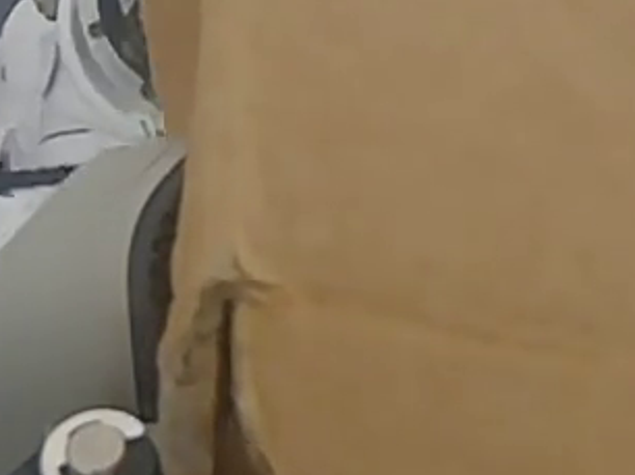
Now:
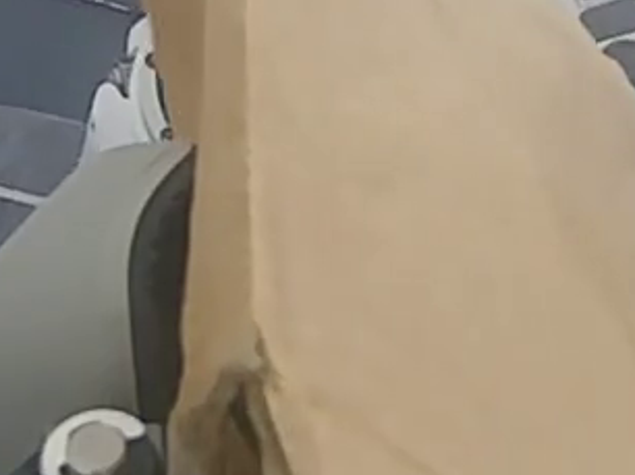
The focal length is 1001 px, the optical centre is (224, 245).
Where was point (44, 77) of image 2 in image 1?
out of view
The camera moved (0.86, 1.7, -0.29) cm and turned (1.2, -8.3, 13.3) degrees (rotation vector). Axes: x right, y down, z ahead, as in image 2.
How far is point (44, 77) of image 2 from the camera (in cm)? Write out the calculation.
Match in image 1: out of view, so can't triangulate
Depth ~ 441.2 cm
